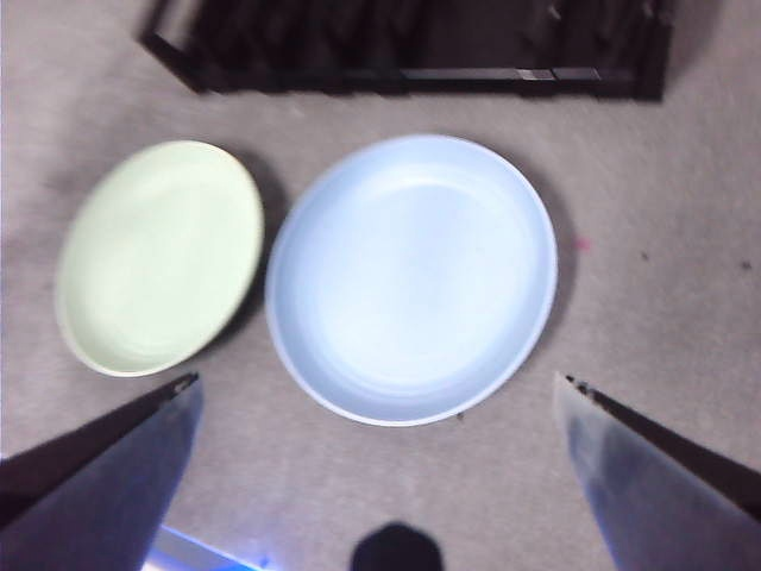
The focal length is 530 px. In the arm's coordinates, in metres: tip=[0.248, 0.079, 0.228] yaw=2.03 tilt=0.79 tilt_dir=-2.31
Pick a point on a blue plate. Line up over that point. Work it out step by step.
Blue plate: at (413, 270)
Where the gripper would land: (507, 443)
Error right in the picture: about -0.057 m
Error up in the picture: about 0.116 m
Picture right, in the arm's axes = (cos(yaw), sin(yaw)) = (cos(2.03), sin(2.03)) = (-0.443, 0.896)
Picture up, in the arm's axes = (-sin(yaw), cos(yaw)) = (-0.896, -0.443)
Move = error right * picture right + error up * picture up = -0.057 * (-0.443, 0.896) + 0.116 * (-0.896, -0.443) = (-0.079, -0.102) m
New position = tip + move = (0.248, 0.079) + (-0.079, -0.102) = (0.169, -0.023) m
Distance to move = sqrt((-0.079)^2 + (-0.102)^2) = 0.129 m
Lined up already (within 0.02 m)? 0.129 >= 0.02, so no
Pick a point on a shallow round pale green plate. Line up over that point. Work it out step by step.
Shallow round pale green plate: at (162, 249)
Where the gripper would land: (507, 443)
Error right in the picture: about -0.282 m
Error up in the picture: about 0.162 m
Picture right, in the arm's axes = (cos(yaw), sin(yaw)) = (cos(2.03), sin(2.03)) = (-0.443, 0.896)
Picture up, in the arm's axes = (-sin(yaw), cos(yaw)) = (-0.896, -0.443)
Move = error right * picture right + error up * picture up = -0.282 * (-0.443, 0.896) + 0.162 * (-0.896, -0.443) = (-0.020, -0.324) m
New position = tip + move = (0.248, 0.079) + (-0.020, -0.324) = (0.228, -0.245) m
Distance to move = sqrt((-0.020)^2 + (-0.324)^2) = 0.325 m
Lined up already (within 0.02 m)? 0.325 >= 0.02, so no
